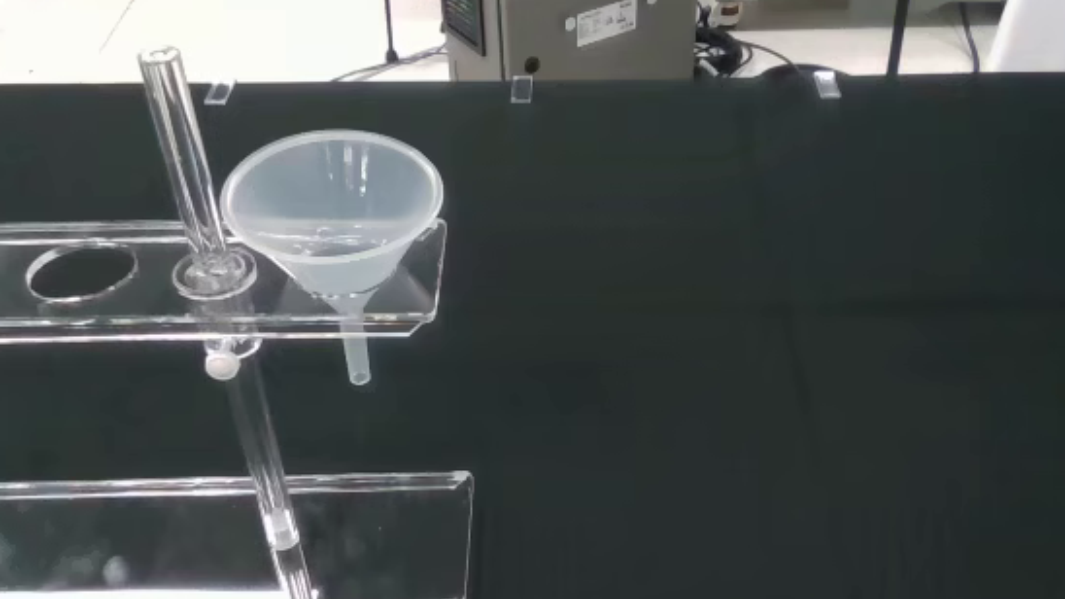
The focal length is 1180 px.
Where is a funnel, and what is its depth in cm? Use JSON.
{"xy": [335, 226], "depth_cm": 51.5}
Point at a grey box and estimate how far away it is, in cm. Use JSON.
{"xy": [578, 6], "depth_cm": 210.8}
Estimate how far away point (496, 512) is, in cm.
66.3
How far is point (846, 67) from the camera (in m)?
2.574
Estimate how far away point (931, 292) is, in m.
0.824
